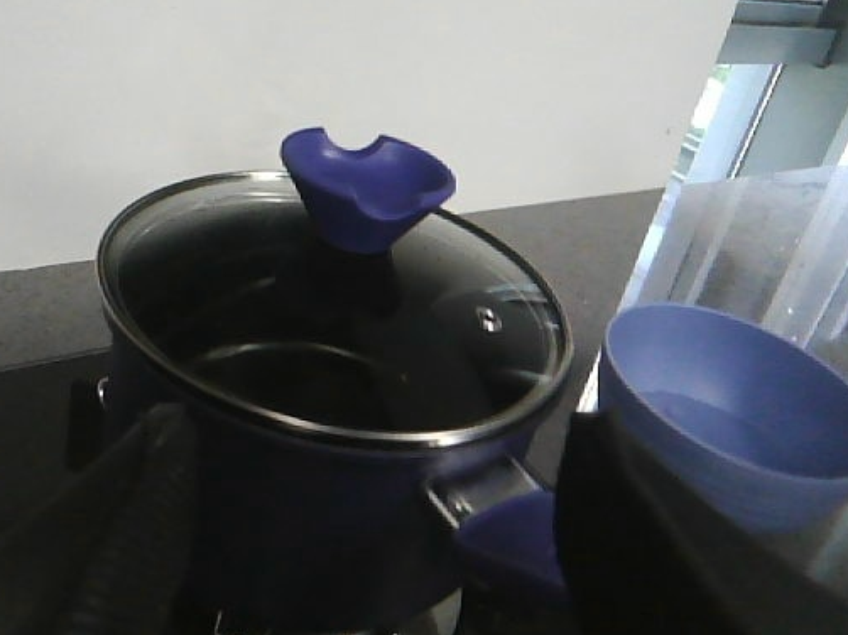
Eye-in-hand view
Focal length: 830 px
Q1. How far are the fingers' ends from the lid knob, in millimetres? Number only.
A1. 159

